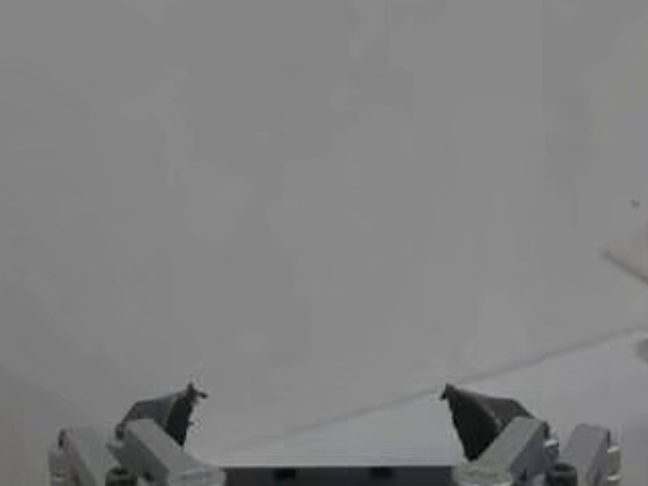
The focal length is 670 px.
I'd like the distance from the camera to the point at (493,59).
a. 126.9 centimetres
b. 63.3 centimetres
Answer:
b
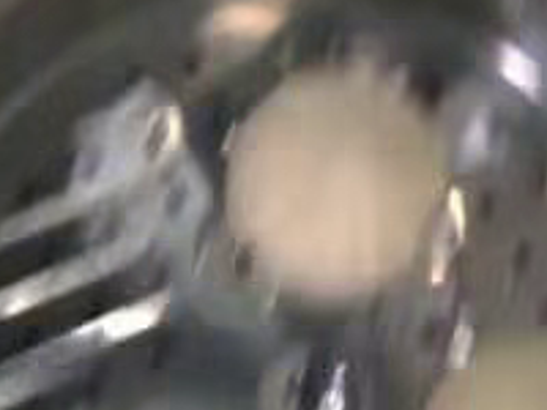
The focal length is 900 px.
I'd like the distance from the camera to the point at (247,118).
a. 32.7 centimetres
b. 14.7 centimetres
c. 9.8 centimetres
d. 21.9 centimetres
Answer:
a
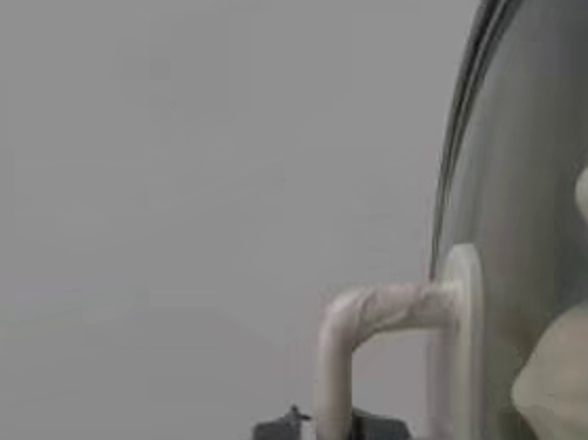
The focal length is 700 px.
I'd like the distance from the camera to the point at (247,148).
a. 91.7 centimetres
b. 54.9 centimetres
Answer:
b
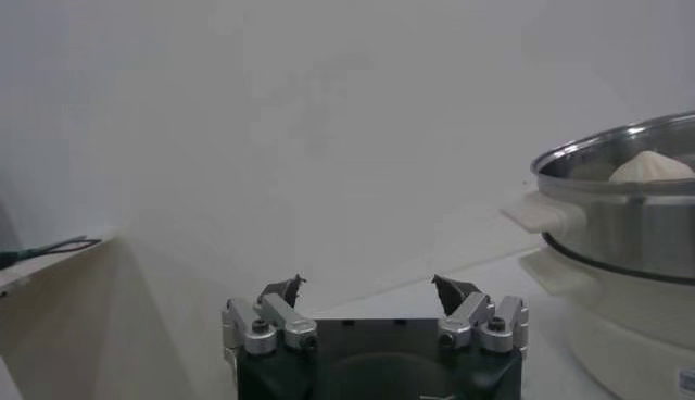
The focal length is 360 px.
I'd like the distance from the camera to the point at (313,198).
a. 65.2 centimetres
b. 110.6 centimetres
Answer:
a
